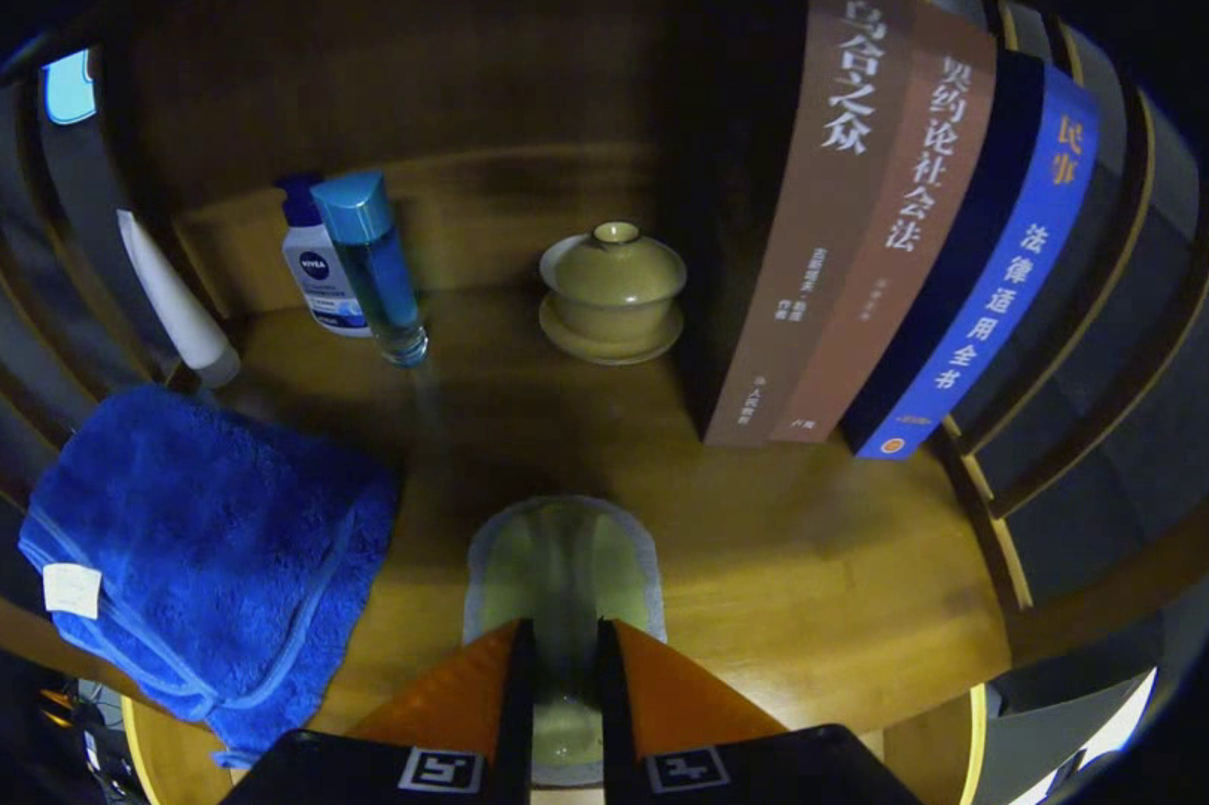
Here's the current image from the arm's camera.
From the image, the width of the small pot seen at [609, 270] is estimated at 7.5 centimetres.
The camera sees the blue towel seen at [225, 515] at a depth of 15.9 centimetres.
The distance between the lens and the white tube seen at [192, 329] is 24.6 centimetres.
